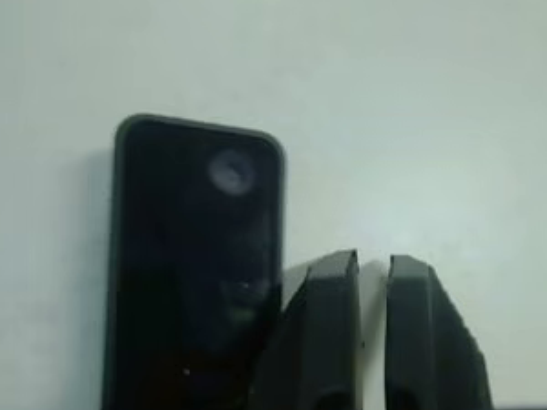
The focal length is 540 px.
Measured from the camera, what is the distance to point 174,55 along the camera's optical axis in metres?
0.113

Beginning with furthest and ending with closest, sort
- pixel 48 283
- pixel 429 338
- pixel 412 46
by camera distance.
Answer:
pixel 412 46 > pixel 48 283 > pixel 429 338

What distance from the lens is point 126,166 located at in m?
0.093

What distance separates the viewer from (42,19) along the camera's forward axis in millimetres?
109

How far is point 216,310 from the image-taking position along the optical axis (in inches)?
3.62

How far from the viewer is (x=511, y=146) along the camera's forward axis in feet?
0.411

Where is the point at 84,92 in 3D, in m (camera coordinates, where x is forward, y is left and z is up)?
(0.108, 0.033, 0.019)

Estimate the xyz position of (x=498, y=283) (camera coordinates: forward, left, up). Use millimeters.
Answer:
(119, -52, -18)

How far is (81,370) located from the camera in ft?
0.325

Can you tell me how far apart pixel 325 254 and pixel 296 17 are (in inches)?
1.92

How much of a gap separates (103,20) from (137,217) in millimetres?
40

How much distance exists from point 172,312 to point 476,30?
0.310ft

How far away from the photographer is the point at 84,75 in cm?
10.9

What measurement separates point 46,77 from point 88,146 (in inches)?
0.53

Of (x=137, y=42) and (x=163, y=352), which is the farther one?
(x=137, y=42)

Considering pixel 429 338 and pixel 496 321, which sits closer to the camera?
pixel 429 338

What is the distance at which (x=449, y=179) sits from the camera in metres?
0.120

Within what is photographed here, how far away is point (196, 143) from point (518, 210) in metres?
0.076

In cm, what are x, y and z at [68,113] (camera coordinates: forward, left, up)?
(10.7, 3.5, 1.5)

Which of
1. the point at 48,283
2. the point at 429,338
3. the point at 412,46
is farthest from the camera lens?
the point at 412,46

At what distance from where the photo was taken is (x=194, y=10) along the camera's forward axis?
11.5cm

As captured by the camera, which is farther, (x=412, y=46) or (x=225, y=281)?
(x=412, y=46)

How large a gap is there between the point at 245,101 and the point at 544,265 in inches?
3.08
